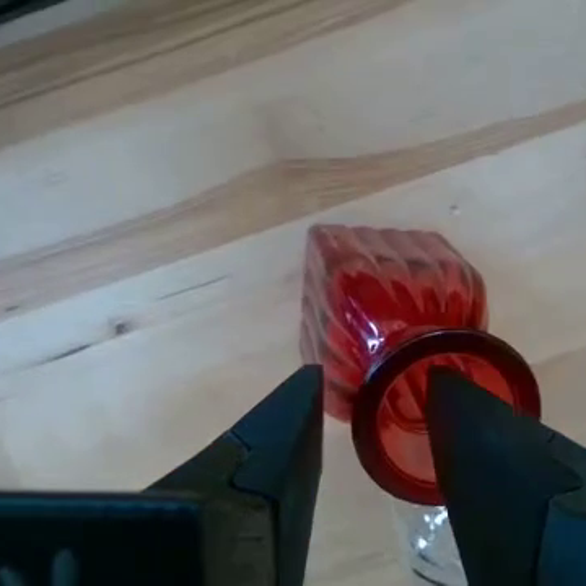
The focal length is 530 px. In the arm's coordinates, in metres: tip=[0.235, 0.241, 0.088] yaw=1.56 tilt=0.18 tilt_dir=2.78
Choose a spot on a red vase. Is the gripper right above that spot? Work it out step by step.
Red vase: at (394, 301)
Going straight down, the gripper lands at: (382, 389)
Offset right in the picture ≈ 0.005 m
Offset up in the picture ≈ 0.015 m
Picture right, in the arm's axes = (cos(yaw), sin(yaw)) = (cos(1.56), sin(1.56)) = (0.011, 1.000)
Picture up, in the arm's axes = (-sin(yaw), cos(yaw)) = (-1.000, 0.011)
Move = offset right · picture right + offset up · picture up = 0.005 · (0.011, 1.000) + 0.015 · (-1.000, 0.011) = (-0.015, 0.005) m
Target = tip + move = (0.235, 0.241) + (-0.015, 0.005) = (0.220, 0.246) m
Distance to move = √((-0.015)² + 0.005²) = 0.016 m
Lined up (within 0.02 m)? 0.016 < 0.02, so yes
